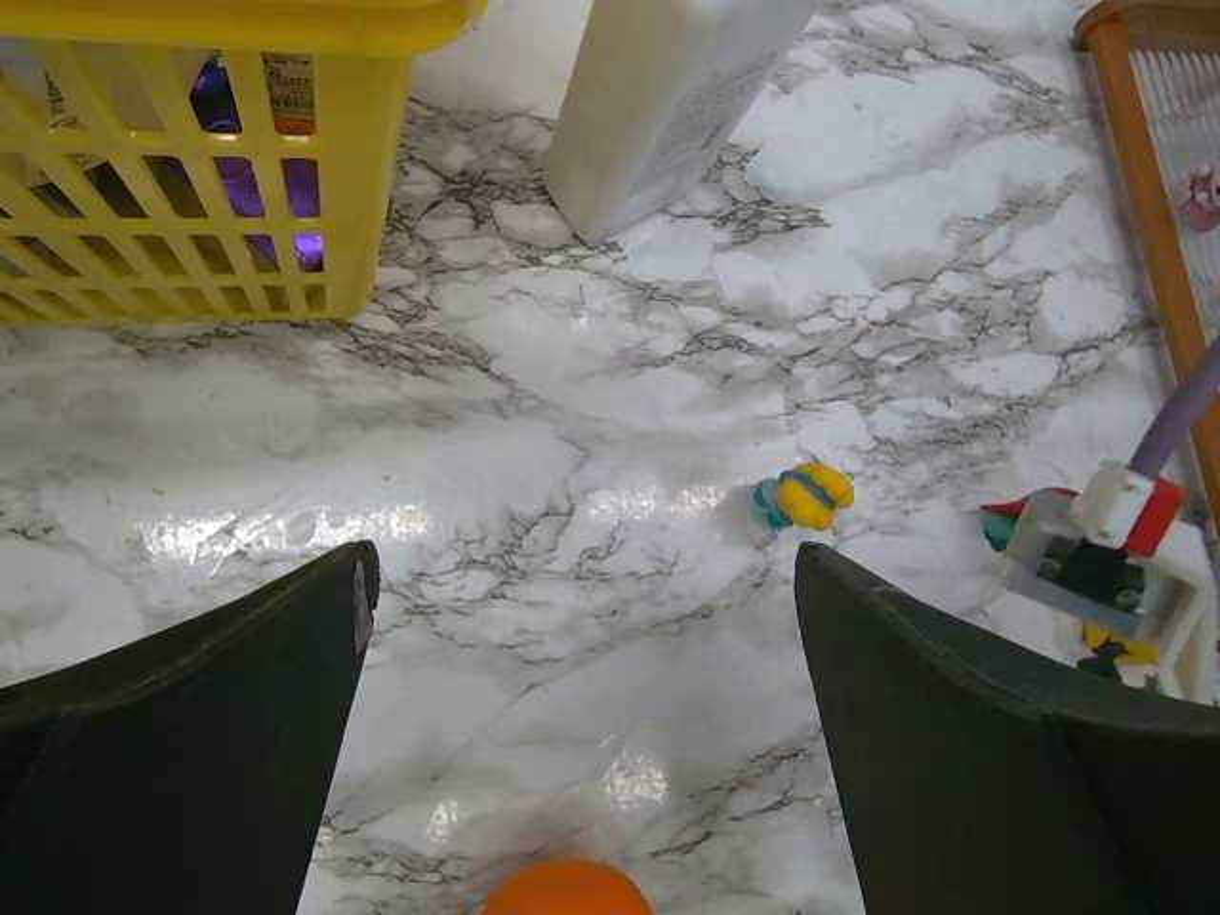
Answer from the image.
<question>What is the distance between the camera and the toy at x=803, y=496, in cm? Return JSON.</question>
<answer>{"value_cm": 33.0}</answer>
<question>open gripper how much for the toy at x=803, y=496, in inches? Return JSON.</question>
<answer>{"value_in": 1.1}</answer>
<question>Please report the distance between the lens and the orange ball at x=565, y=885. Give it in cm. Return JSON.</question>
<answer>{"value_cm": 28.2}</answer>
